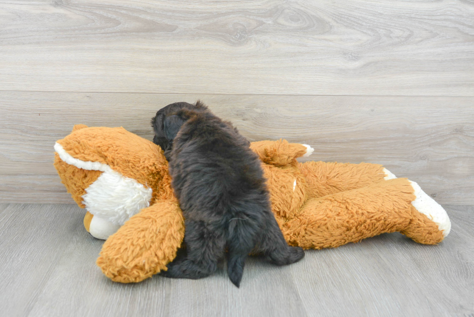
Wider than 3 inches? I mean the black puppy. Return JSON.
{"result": true}
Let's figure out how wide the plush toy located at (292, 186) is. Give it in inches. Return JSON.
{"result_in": 9.7}
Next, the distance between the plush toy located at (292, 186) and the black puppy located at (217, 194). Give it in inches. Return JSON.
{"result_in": 6.5}
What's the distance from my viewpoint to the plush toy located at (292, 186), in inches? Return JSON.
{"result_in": 28.0}
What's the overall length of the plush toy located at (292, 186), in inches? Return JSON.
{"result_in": 23.6}
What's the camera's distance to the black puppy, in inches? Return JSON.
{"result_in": 23.5}
